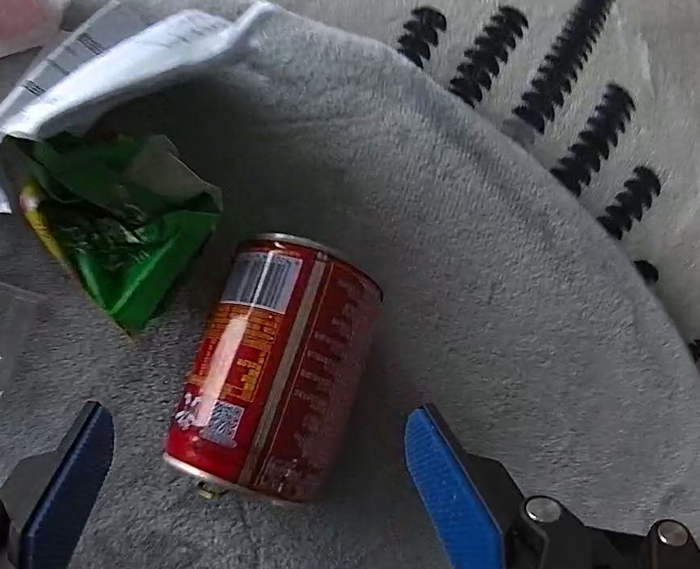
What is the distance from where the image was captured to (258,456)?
0.490 ft

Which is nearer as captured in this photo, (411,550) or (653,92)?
(411,550)

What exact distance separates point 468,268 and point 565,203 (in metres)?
0.078

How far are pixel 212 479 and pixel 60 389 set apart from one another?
0.101 meters

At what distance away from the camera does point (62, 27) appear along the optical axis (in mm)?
266

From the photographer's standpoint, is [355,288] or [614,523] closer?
[355,288]

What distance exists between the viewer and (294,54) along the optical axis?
27.5 centimetres

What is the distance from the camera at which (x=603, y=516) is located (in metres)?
0.210

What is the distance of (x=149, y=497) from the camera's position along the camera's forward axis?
0.609 ft

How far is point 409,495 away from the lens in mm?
203

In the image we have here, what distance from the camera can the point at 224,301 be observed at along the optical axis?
17.3 centimetres

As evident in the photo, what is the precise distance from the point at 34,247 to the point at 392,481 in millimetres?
208

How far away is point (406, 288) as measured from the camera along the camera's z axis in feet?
0.768

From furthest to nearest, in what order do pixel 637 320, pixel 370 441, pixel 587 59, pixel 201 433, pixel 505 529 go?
pixel 587 59 → pixel 637 320 → pixel 370 441 → pixel 201 433 → pixel 505 529

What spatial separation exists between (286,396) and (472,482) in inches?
3.22

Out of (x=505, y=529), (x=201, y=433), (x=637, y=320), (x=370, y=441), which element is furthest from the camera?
(x=637, y=320)

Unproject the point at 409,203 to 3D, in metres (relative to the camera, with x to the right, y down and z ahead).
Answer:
(0.031, -0.041, 0.250)

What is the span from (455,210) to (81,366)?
0.200 metres

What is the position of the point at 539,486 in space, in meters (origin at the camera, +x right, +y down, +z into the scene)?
(0.095, 0.095, 0.211)

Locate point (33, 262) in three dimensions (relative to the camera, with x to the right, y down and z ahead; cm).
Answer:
(-15.7, -1.1, 21.1)

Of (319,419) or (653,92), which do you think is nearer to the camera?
(319,419)

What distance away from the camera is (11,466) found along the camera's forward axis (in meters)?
0.177

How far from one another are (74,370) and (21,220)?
0.296 feet
